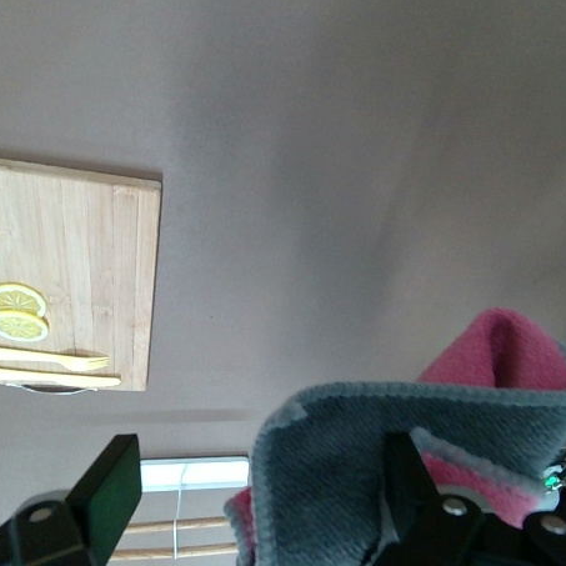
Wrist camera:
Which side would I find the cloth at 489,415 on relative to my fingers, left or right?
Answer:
right
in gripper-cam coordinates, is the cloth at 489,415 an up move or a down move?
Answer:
up
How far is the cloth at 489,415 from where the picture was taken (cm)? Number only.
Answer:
15.7
